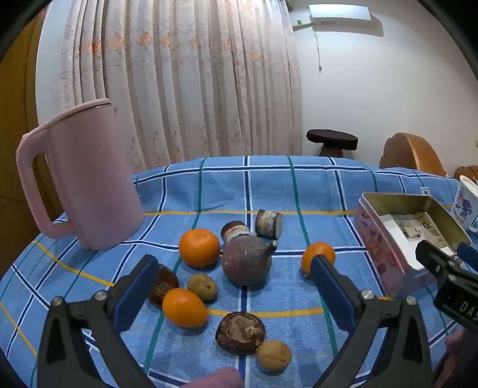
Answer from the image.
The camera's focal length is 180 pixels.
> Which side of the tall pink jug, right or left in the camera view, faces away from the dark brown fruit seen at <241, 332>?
Left.
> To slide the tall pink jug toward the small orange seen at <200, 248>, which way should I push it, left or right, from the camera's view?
Right.
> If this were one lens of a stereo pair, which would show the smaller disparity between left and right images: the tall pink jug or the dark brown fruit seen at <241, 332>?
The tall pink jug.
